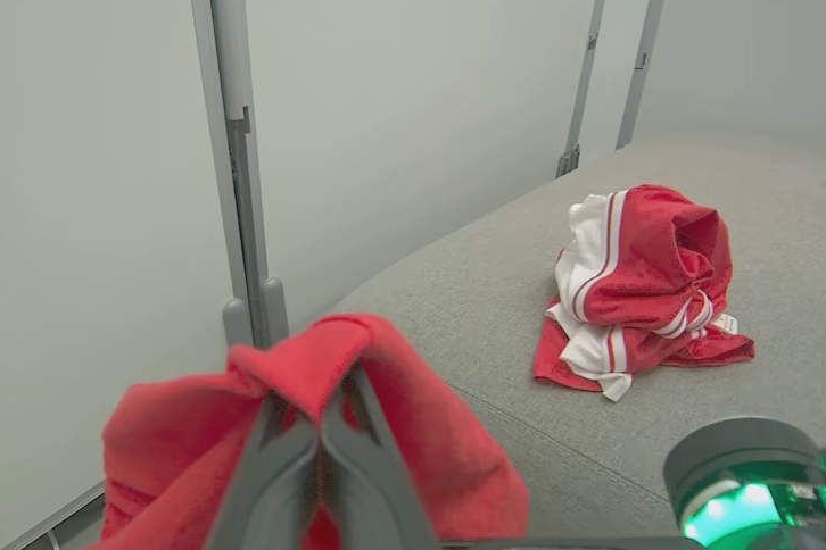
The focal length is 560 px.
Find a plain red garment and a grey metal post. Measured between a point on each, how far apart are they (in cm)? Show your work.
Plain red garment: pixel (644, 261), depth ≈ 43.8 cm
Grey metal post: pixel (629, 114), depth ≈ 136.5 cm
Difference across the image ≈ 67.9 cm
Depth difference = 136.5 - 43.8 = 92.7 cm
Total distance = √(difference across the image² + depth difference²) = √(67.9² + 92.7²) = 114.9 cm
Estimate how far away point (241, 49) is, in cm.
68.7
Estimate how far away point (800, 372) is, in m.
0.444
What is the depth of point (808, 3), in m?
1.011
